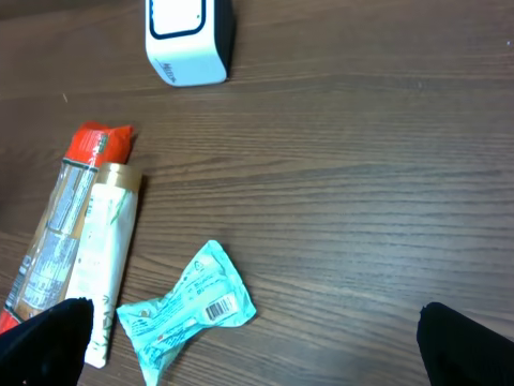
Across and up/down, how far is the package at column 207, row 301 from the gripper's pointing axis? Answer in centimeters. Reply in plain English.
In the end effector's frame, pointing the fingers straight at the package at column 207, row 301 calls for a shift of 4.5 cm left and 15.2 cm down.
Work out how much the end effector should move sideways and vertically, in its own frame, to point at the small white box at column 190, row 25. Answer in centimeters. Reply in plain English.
To center the small white box at column 190, row 25 on the tool axis, the gripper moves 7.4 cm left and 8.0 cm up.
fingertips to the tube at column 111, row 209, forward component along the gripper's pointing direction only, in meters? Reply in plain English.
Counting only the direction the gripper points, the tube at column 111, row 209 is ahead of the jaw tips by 0.259 m.
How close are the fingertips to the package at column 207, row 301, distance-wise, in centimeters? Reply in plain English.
The gap between the jaw tips and the package at column 207, row 301 is about 23.5 cm.
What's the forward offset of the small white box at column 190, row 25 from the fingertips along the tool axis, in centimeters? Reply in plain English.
Along the gripper's pointing direction, the small white box at column 190, row 25 lies ahead of the fingertips by 34.8 cm.
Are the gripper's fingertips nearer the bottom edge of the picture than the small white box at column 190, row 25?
Yes.
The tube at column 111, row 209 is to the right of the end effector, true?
No
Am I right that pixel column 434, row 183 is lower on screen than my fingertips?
No.
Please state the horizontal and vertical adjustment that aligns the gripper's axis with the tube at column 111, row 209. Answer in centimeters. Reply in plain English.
To center the tube at column 111, row 209 on the tool axis, the gripper moves 15.6 cm left and 10.2 cm down.
